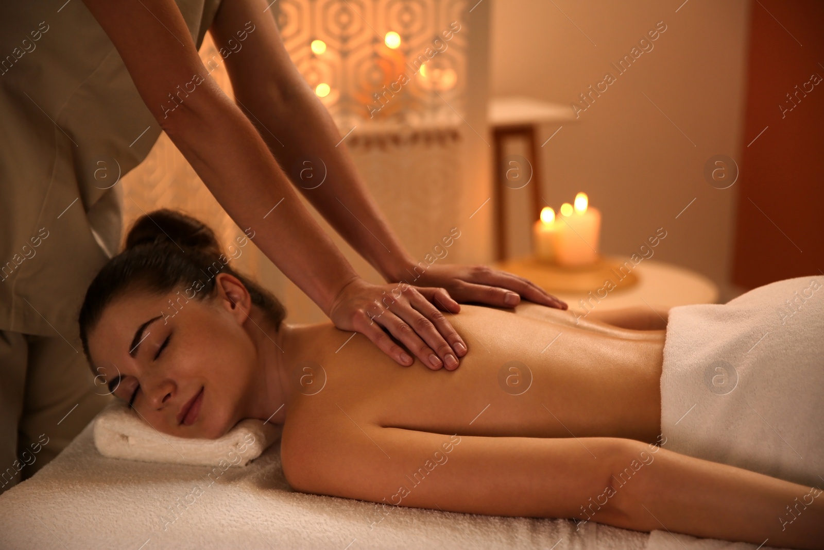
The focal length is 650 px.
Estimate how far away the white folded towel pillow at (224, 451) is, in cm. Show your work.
Edges: (93, 425), (264, 450)
Actual size ≈ 28.4 cm
Size in the image = sqrt((264 - 93)^2 + (450 - 425)^2) = 173 px
Depth = focal length * actual size / size in the image = 650 * 28.4 / 173 = 106.7 cm
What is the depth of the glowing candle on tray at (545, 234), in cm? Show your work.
Edges: (545, 206), (544, 261)
Actual size ≈ 17.1 cm
Size in the image = sqrt((545 - 544)^2 + (261 - 206)^2) = 55 px
Depth = focal length * actual size / size in the image = 650 * 17.1 / 55 = 202.1 cm
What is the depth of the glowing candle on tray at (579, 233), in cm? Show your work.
Edges: (580, 192), (574, 266)
Actual size ≈ 22.4 cm
Size in the image = sqrt((580 - 574)^2 + (266 - 192)^2) = 74 px
Depth = focal length * actual size / size in the image = 650 * 22.4 / 74 = 196.8 cm
